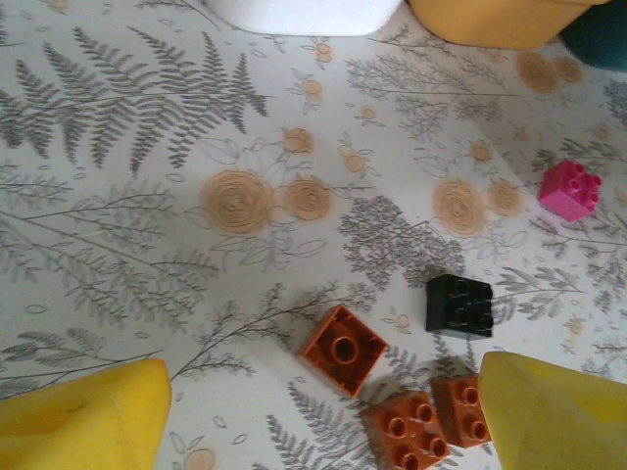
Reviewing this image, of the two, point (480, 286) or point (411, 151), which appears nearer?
point (480, 286)

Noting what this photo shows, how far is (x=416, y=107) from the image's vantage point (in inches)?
10.92

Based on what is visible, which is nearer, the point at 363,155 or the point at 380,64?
the point at 363,155

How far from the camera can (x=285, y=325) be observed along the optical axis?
20.0 cm

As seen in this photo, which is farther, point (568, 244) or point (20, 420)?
point (568, 244)

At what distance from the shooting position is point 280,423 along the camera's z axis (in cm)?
18.5

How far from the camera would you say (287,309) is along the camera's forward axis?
0.668ft

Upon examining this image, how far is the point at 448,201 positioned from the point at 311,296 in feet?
0.388

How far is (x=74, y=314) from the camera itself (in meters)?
0.175

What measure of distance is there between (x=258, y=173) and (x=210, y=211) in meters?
0.037

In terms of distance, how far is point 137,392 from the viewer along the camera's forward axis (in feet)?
0.262

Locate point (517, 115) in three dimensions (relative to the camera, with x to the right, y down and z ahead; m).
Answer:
(0.163, -0.098, 0.307)

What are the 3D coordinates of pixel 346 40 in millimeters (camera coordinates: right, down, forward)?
(22, -143, 279)

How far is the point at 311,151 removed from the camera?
24.0 centimetres

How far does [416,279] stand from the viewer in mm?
231

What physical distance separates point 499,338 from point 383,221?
0.101 m

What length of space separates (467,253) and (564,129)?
0.538 ft
